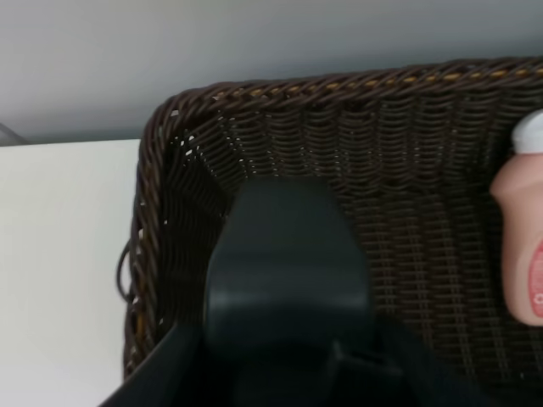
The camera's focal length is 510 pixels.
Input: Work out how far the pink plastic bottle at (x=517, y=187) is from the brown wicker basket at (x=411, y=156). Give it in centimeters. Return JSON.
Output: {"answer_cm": 7.0}
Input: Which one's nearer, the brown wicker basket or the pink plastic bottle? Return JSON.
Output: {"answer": "pink plastic bottle"}
